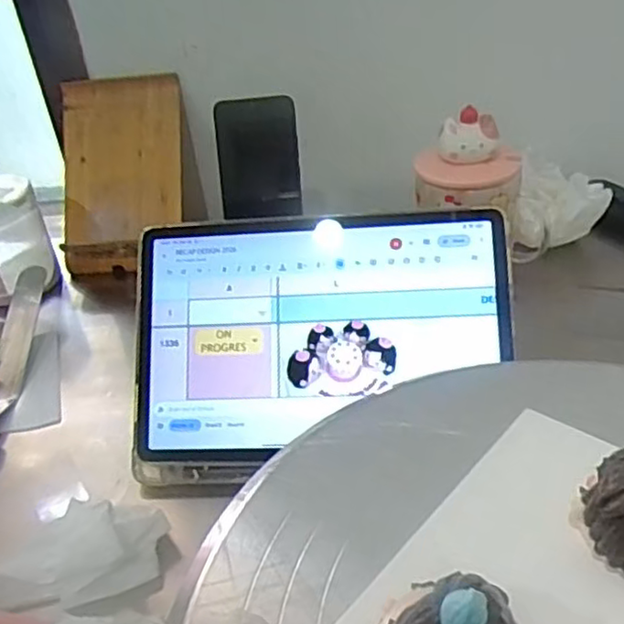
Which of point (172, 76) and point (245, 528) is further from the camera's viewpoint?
point (172, 76)

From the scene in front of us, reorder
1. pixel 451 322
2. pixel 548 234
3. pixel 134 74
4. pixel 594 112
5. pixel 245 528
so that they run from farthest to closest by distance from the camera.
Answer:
1. pixel 594 112
2. pixel 134 74
3. pixel 548 234
4. pixel 451 322
5. pixel 245 528

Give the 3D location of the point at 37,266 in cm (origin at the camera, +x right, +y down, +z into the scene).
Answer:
(-27.3, -4.5, 66.1)

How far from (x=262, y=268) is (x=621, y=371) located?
24.4cm

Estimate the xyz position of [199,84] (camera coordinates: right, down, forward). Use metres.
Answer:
(-0.117, -0.236, 0.690)

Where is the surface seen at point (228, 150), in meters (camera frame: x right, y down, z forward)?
(-0.078, -0.151, 0.622)

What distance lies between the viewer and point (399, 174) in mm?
706

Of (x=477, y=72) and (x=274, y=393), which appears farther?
(x=477, y=72)

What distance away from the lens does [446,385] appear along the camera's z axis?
317 mm

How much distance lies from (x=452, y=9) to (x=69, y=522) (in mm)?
606

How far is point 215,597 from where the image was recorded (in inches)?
9.48

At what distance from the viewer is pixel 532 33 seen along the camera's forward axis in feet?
2.36

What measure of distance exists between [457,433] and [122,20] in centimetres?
55.4

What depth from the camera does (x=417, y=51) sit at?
697 millimetres

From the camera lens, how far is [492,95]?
2.420ft

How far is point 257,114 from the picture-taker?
0.62 m

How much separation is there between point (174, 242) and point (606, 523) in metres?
0.35

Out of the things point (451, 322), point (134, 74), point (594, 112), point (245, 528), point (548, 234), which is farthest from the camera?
point (594, 112)

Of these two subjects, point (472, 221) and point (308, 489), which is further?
point (472, 221)

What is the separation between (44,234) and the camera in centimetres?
67.8

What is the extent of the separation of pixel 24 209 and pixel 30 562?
361 mm

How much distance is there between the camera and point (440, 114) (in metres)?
0.72

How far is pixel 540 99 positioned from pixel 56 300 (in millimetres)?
567
